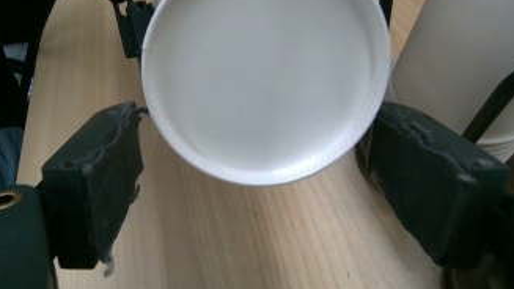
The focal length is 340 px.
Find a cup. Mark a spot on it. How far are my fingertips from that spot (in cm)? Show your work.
Where the fingertips would meet: pixel (254, 124), depth ≈ 11.2 cm
Cup: pixel (266, 46), depth ≈ 8.3 cm
Forward = object depth - fingertip depth = 8.3 - 11.2 = -2.9 cm
Right of the fingertips ≈ 0.1 cm
Down from the fingertips ≈ -2.1 cm
Distance = sqrt(forward^2 + right^2 + down^2) = sqrt((-2.9)^2 + 0.1^2 + (-2.1)^2) = 3.6 cm
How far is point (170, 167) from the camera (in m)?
0.260
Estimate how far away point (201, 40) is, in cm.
8.1
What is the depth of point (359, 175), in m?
0.229
